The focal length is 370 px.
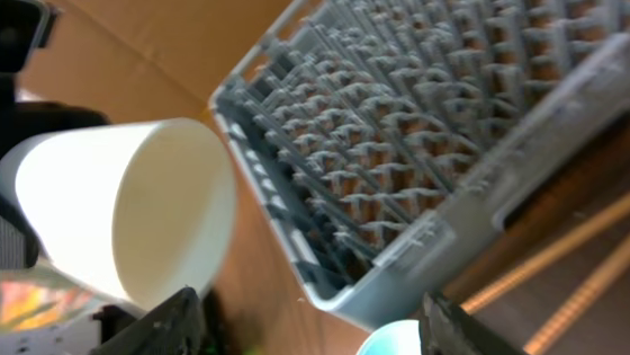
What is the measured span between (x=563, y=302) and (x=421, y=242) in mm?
121

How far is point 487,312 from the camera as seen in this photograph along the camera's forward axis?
326 millimetres

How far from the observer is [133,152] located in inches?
4.84

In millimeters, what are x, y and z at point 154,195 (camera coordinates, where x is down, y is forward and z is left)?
(7, 135, 60)

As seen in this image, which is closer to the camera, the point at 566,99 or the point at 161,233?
the point at 161,233

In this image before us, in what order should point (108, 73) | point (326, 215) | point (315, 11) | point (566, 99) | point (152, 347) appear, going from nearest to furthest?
point (152, 347)
point (566, 99)
point (326, 215)
point (315, 11)
point (108, 73)

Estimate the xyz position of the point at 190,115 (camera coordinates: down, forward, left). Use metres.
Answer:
(-0.148, 0.868, 0.298)

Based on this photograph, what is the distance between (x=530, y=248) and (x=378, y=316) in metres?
0.15

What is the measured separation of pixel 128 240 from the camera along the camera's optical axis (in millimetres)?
126

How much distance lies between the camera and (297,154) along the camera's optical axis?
566mm

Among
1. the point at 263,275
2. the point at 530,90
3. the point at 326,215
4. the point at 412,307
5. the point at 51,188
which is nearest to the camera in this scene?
the point at 51,188

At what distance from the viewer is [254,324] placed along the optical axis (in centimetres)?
48.9

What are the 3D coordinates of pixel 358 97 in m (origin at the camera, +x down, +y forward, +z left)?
(-0.119, 0.552, -0.065)

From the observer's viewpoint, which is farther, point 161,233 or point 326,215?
point 326,215

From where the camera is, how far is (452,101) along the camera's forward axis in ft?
1.43

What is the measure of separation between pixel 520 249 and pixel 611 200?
8.1 cm

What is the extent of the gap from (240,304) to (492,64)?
45.3cm

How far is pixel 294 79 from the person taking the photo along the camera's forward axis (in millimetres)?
675

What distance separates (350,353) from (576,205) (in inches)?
10.27

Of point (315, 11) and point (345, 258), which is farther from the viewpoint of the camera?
point (315, 11)

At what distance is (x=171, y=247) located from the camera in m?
0.14

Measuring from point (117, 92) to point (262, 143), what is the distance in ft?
1.26

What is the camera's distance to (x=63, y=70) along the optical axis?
2.332ft
